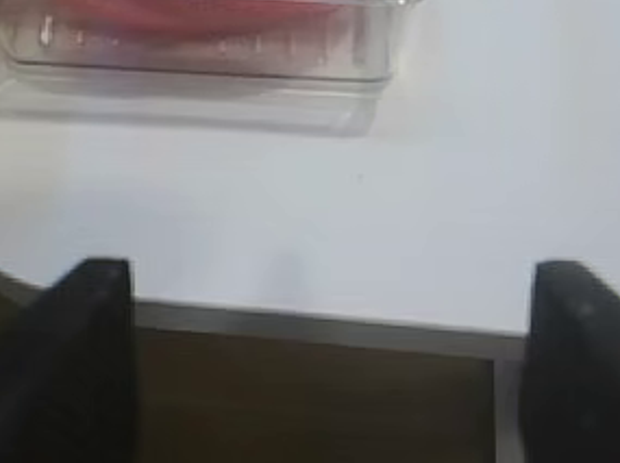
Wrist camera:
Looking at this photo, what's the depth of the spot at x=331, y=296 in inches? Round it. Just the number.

11

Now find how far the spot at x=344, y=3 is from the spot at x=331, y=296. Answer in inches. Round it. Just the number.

3

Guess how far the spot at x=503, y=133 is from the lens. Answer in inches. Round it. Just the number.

12

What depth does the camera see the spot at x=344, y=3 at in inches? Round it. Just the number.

11

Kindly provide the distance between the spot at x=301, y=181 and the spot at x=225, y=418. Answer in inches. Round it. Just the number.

33

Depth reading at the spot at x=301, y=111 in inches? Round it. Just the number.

12

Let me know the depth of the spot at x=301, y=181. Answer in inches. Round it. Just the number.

12

